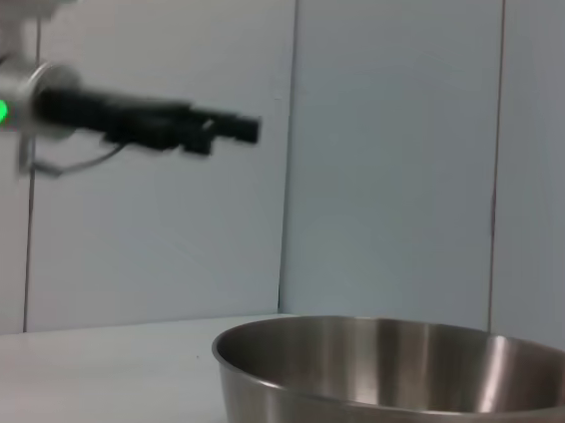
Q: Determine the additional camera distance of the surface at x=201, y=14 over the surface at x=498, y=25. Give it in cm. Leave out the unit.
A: 17.9
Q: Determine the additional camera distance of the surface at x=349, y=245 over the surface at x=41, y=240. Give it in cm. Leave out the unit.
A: 13.1
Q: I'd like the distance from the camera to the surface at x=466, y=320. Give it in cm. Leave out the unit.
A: 76.9
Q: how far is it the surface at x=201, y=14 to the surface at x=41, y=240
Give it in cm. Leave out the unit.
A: 40.3
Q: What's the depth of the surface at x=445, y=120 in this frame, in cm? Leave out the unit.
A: 78.9
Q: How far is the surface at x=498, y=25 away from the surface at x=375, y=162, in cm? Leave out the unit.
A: 24.6
